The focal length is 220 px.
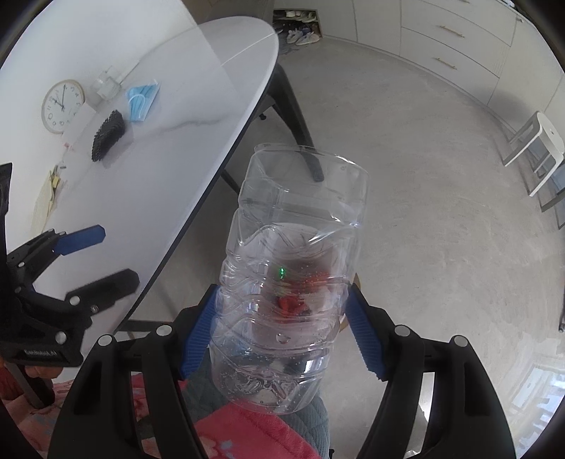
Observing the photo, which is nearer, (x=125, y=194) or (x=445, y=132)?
(x=125, y=194)

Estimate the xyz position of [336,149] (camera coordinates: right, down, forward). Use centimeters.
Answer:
(28.4, -43.1, 104.4)

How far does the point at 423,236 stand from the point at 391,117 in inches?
28.22

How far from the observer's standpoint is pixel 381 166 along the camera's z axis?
957mm

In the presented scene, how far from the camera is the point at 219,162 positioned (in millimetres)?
239

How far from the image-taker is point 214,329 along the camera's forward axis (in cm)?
9.8

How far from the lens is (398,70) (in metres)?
1.107

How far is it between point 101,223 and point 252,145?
1.025 metres

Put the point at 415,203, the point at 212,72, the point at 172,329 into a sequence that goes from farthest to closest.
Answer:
1. the point at 415,203
2. the point at 212,72
3. the point at 172,329

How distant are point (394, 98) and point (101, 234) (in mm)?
1518

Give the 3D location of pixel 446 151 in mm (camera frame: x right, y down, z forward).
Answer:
(905, -447, 879)

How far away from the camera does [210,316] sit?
0.093 meters

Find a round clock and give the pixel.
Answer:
(62, 106)

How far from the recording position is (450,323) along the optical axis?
2.230ft

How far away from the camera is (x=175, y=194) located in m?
0.242

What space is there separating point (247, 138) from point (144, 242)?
1127 millimetres

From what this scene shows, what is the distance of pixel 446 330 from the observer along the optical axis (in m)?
0.678

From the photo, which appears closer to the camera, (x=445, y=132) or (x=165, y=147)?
(x=165, y=147)

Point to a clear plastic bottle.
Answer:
(293,268)

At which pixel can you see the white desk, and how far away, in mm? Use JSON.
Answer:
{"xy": [148, 170], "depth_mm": 275}
